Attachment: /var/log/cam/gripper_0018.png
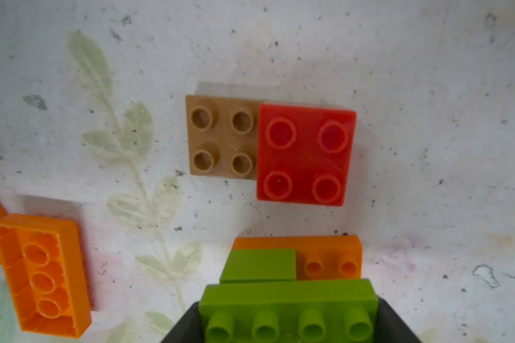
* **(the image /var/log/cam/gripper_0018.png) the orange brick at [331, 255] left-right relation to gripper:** right
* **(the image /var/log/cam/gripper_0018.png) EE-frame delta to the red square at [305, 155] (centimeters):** right by 1, then up by 6, then forward by 1
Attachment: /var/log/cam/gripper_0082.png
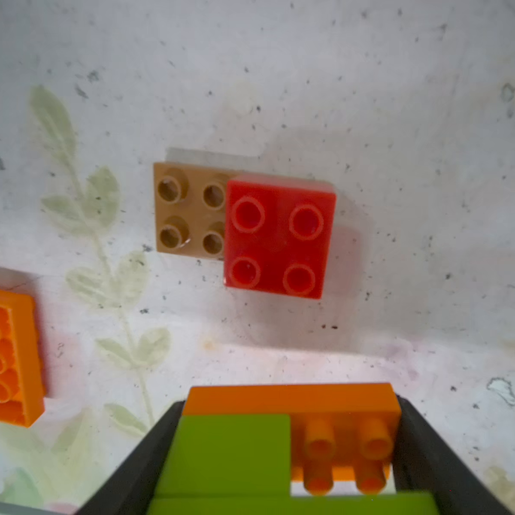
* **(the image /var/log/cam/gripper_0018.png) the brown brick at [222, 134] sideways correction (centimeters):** left by 3
